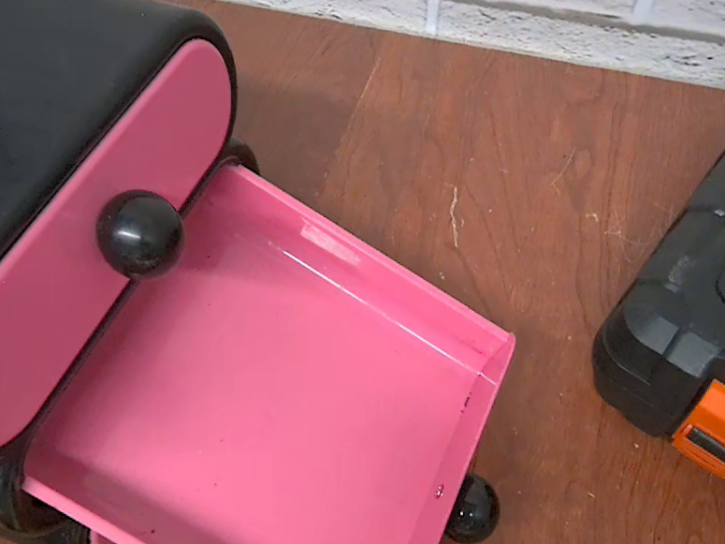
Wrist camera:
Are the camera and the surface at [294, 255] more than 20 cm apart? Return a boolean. True
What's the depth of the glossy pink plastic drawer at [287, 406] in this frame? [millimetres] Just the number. 300
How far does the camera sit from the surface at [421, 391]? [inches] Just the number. 12.6
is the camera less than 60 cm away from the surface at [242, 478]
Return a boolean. True
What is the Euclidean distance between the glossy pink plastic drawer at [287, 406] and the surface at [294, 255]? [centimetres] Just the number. 7.7
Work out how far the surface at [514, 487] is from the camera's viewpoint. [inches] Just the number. 12.9
